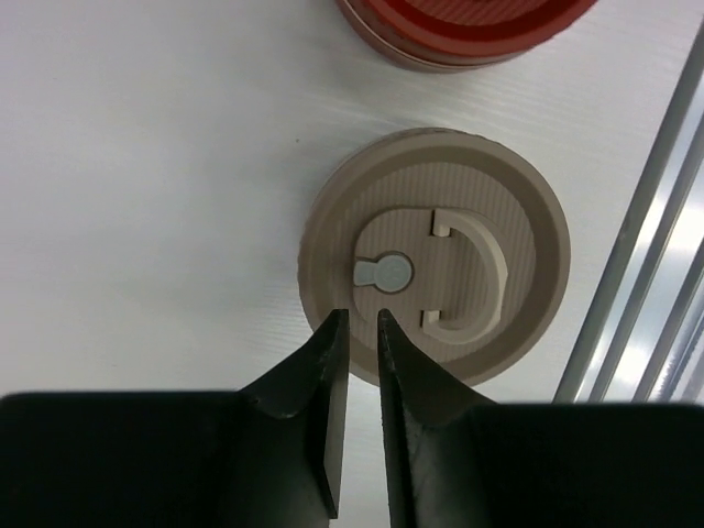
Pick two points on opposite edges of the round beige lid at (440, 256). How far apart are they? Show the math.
Actual size ≈ 11.2 cm
Edges: (299, 256), (569, 256)
Size in pixels = 569 - 299 = 270 px
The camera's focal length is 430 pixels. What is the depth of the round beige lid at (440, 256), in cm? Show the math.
Depth = focal length * actual size / size in pixels = 430 * 11.2 / 270 = 17.8 cm
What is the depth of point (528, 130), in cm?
22.4
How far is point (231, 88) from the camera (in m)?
0.209
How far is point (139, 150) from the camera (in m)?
0.215
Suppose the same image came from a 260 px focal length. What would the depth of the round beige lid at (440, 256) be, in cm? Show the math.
Depth = focal length * actual size / size in pixels = 260 * 11.2 / 270 = 10.8 cm
